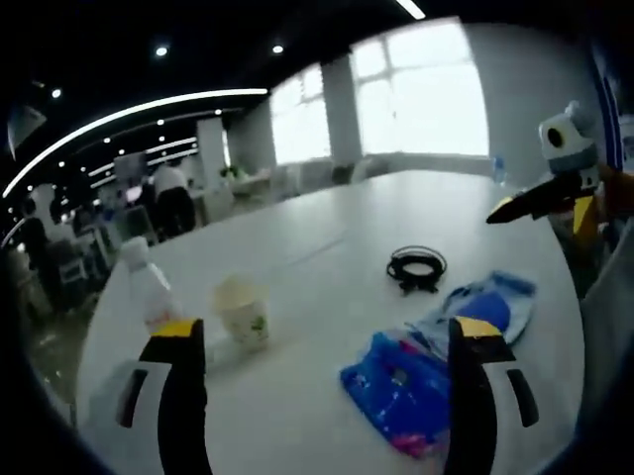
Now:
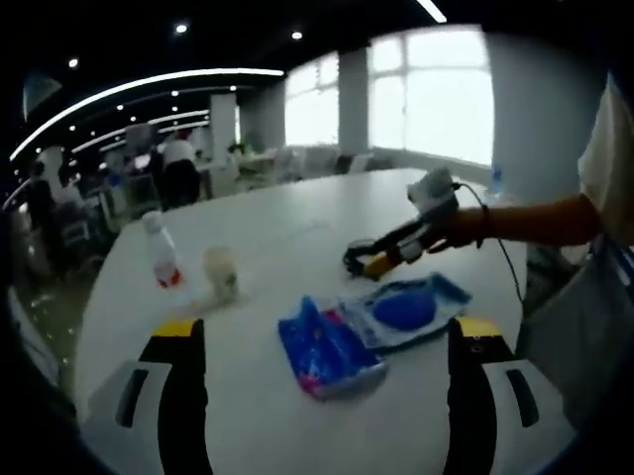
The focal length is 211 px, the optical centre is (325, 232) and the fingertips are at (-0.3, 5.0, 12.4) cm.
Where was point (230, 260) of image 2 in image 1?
[256, 298]
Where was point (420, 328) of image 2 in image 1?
[501, 337]
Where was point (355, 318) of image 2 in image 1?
[437, 344]
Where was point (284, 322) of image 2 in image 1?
[348, 371]
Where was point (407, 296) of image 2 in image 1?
[477, 303]
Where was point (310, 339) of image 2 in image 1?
[390, 387]
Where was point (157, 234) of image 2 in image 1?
[142, 269]
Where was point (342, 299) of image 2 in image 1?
[410, 323]
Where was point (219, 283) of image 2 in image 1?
[242, 330]
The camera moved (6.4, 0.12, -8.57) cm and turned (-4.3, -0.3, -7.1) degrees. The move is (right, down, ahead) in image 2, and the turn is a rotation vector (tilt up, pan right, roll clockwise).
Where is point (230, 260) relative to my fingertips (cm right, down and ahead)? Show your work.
Match in image 1: (256, 298)
Lens distortion: too large to triangulate
Estimated depth ≈ 31.0 cm
Right of the camera ≈ -15.2 cm
Down from the camera ≈ 4.5 cm
From the fingertips = (right, down, depth) − fingertips = (-15.2, 4.5, 31.0) − (-0.3, 5.0, 12.4) = (-14.9, -0.5, 18.6) cm
Would closing now pinch that exact spot? no
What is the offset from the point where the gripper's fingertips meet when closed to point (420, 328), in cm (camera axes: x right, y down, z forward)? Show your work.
Match in image 1: (501, 337)
Lens distortion: too large to triangulate
Estimated depth ≈ 26.3 cm
Right of the camera ≈ 13.9 cm
Down from the camera ≈ 14.0 cm
From the fingertips = (right, down, depth) − fingertips = (13.9, 14.0, 26.3) − (-0.3, 5.0, 12.4) = (14.2, 9.0, 13.9) cm
Would closing now pinch that exact spot? no
